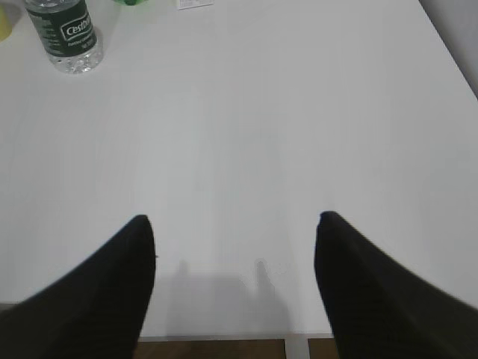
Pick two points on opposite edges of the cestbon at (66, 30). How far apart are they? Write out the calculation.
True size ~ 5.6 cm
Opposite edges: (41, 42), (91, 19)
Size in the image = sqrt((91 - 41)**2 + (42 - 19)**2) = 55 px
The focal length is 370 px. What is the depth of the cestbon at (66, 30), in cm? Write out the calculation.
Depth = focal length * true size / size in the image = 370 * 5.6 / 55 = 37.7 cm
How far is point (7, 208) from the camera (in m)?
0.319
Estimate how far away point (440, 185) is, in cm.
34.0
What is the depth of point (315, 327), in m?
0.268
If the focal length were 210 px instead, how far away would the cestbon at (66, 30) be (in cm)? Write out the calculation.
Depth = focal length * true size / size in the image = 210 * 5.6 / 55 = 21.4 cm
